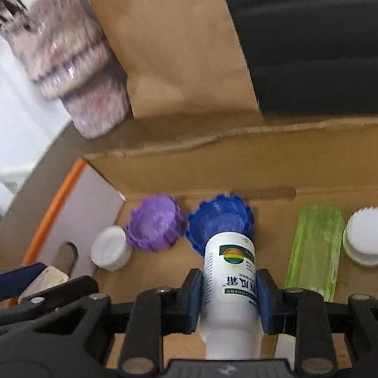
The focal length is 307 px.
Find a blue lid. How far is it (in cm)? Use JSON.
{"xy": [220, 219], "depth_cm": 23.6}
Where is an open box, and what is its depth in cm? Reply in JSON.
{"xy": [310, 146], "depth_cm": 21.2}
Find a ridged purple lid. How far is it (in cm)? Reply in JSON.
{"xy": [157, 222], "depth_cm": 25.8}
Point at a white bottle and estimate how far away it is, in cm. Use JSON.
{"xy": [230, 278], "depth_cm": 13.2}
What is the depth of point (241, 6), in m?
0.241
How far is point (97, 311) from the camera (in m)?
0.079
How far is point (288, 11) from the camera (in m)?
0.232
